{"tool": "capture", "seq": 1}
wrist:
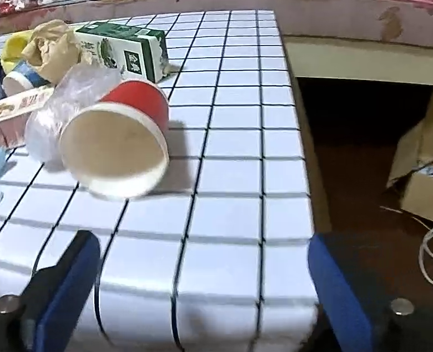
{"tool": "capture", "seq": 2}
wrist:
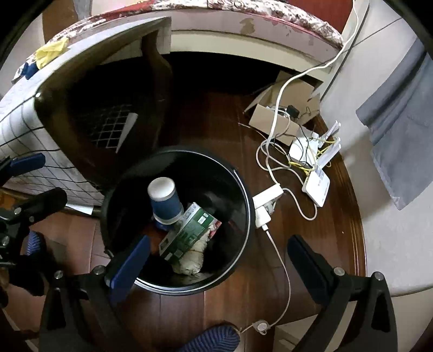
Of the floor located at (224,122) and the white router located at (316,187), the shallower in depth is the white router.
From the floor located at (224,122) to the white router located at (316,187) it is 46.0cm.
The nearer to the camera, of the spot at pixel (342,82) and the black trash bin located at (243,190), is the black trash bin located at (243,190).
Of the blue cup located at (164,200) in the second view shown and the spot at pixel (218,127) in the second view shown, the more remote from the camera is the spot at pixel (218,127) in the second view shown.
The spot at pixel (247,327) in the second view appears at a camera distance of 34.6cm.
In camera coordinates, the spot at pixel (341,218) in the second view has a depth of 53.1cm.
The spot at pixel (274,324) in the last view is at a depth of 35.1cm.
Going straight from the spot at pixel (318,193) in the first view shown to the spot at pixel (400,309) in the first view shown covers 16.7cm.
